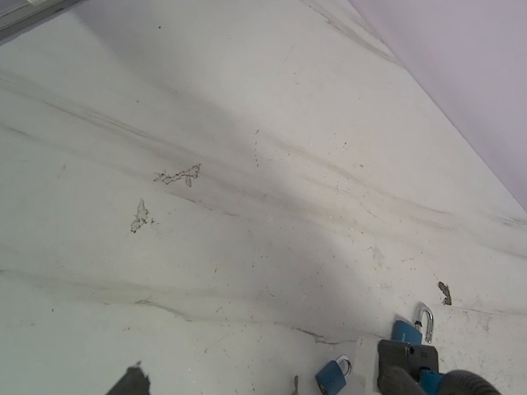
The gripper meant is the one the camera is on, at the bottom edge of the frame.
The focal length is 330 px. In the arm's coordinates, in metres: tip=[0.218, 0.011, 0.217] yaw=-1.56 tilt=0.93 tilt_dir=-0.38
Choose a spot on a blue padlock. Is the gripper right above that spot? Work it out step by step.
Blue padlock: pixel (332, 377)
Spot straight below the gripper: (146, 357)
Gap right in the image ≈ 0.174 m
Gap up in the image ≈ -0.021 m
Image right, in the arm's axes = (cos(yaw), sin(yaw)) = (cos(-1.56), sin(-1.56)) = (0.011, -1.000)
Image up, in the arm's axes = (-sin(yaw), cos(yaw)) = (1.000, 0.011)
Move = gap right × image right + gap up × image up = 0.174 × (0.011, -1.000) + (-0.021) × (1.000, 0.011) = (-0.019, -0.174) m
Target = tip + move = (0.218, 0.011) + (-0.019, -0.174) = (0.199, -0.163) m
Distance to move = √((-0.019)² + (-0.174)²) = 0.175 m
Lined up (within 0.02 m)? 0.175 ≥ 0.02, so no
